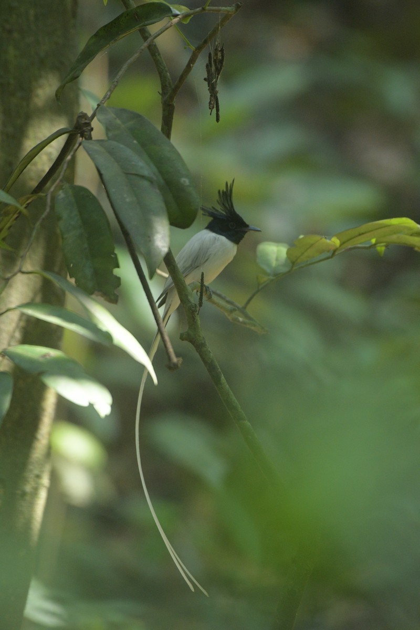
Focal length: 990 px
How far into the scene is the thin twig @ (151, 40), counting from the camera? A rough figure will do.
35 inches
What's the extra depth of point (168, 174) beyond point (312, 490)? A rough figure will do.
8 inches
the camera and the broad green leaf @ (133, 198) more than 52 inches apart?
No
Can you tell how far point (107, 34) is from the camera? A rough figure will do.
36 inches
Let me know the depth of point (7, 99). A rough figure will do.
41 inches
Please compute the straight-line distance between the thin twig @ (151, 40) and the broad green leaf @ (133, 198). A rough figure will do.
6 inches
